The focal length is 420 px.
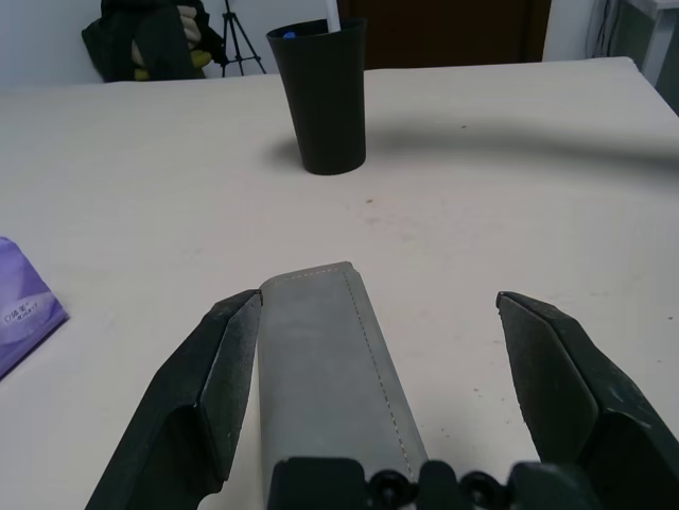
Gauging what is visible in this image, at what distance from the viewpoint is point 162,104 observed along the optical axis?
0.66m

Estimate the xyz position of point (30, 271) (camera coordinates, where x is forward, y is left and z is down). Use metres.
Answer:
(0.231, 0.174, 0.006)

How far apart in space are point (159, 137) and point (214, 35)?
1.35 meters

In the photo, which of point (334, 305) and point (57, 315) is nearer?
point (334, 305)

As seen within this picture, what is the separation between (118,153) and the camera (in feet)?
1.62

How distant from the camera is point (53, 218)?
37.5 centimetres

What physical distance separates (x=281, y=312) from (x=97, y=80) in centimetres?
178.0

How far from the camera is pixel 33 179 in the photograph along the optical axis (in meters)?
0.46

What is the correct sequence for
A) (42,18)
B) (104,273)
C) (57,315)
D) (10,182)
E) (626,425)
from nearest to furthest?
(626,425), (57,315), (104,273), (10,182), (42,18)

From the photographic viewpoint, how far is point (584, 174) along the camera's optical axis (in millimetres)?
317

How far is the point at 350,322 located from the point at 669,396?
0.438 feet

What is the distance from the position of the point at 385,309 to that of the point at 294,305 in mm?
54

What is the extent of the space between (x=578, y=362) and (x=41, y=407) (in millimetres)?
237

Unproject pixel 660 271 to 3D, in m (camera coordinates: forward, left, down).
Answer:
(0.225, -0.174, 0.006)

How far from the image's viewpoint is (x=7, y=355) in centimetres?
22.2

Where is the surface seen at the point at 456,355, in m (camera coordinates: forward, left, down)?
(0.199, -0.055, 0.046)

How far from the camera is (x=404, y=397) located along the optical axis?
0.16 meters

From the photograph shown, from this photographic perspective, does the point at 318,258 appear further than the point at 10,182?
No

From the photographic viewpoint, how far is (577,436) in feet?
0.26

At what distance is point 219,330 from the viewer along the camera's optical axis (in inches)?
3.59

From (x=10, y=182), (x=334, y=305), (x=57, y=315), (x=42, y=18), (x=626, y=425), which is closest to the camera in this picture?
(x=626, y=425)

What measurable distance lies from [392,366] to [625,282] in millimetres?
144

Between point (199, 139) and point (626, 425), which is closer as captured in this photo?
point (626, 425)
